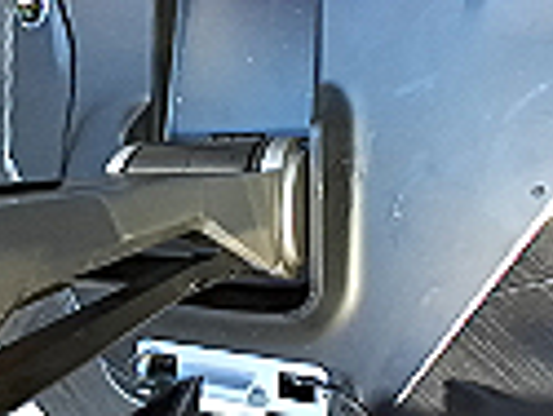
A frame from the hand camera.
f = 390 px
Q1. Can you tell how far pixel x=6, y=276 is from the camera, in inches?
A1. ~5 in.

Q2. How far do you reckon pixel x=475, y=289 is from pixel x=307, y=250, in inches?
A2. ~6 in.

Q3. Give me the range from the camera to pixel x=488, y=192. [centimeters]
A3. ~34 cm.

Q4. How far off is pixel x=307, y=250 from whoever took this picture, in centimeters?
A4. ~37 cm.

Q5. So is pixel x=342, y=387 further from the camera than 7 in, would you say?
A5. Yes.

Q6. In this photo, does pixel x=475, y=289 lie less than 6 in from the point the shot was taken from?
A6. No.

